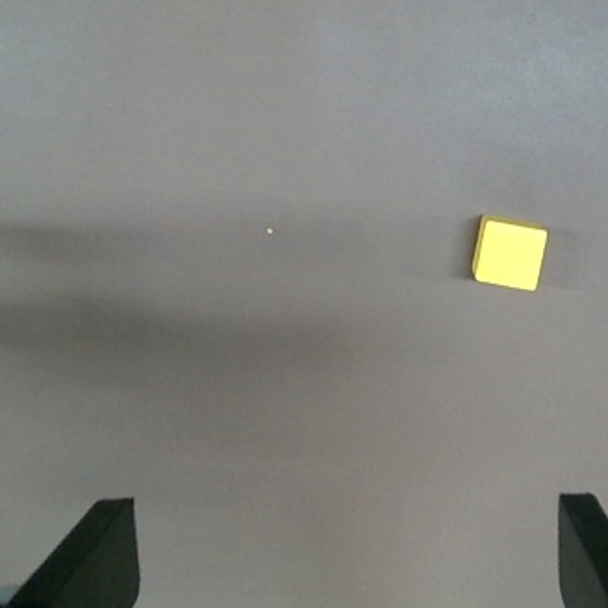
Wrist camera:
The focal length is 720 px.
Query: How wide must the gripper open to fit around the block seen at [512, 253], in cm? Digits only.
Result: 5.7
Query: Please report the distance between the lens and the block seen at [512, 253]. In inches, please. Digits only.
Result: 22.5
